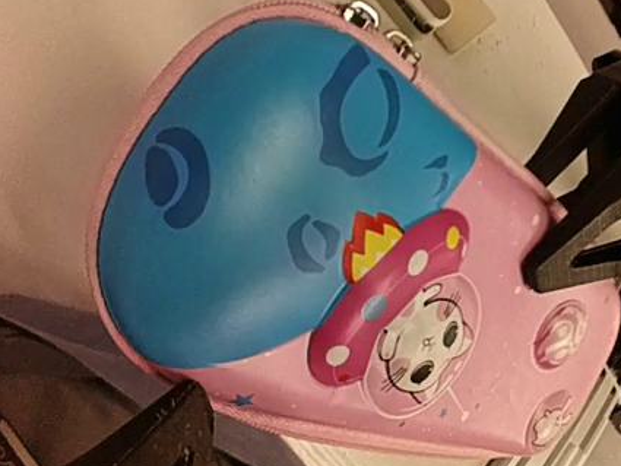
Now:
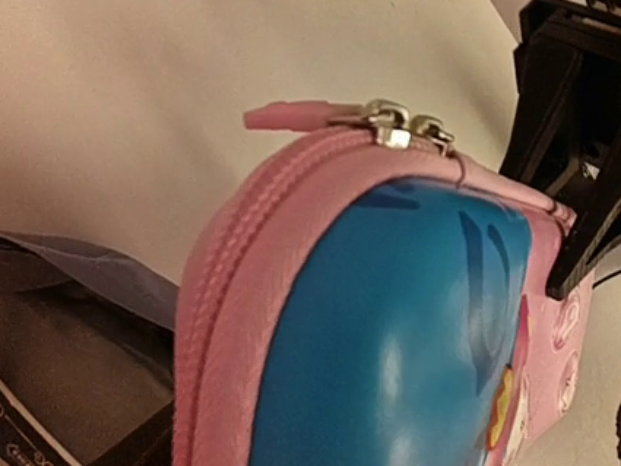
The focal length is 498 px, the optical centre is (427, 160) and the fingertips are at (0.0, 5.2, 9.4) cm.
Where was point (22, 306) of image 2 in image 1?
[62, 389]
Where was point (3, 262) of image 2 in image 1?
[34, 349]
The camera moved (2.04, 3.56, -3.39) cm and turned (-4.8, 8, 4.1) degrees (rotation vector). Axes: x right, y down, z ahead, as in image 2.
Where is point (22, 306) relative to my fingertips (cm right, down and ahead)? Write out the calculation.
Match in image 1: (62, 389)
Lens distortion: too large to triangulate
Estimated depth ~ 20.8 cm
Right of the camera ~ -22.8 cm
Down from the camera ~ 8.2 cm
From the fingertips = (right, down, depth) - fingertips = (-22.8, 8.2, 20.8) - (0.0, 5.2, 9.4) = (-22.8, 3.0, 11.4) cm
Between the fingers? no
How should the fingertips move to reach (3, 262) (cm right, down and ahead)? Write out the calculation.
Match in image 1: (34, 349)
Lens distortion: too large to triangulate
Estimated depth ~ 18.8 cm
Right of the camera ~ -21.8 cm
Down from the camera ~ 5.2 cm
From the fingertips = (right, down, depth) - fingertips = (-21.8, 5.2, 18.8) - (0.0, 5.2, 9.4) = (-21.8, 0.0, 9.4) cm
Between the fingers? no
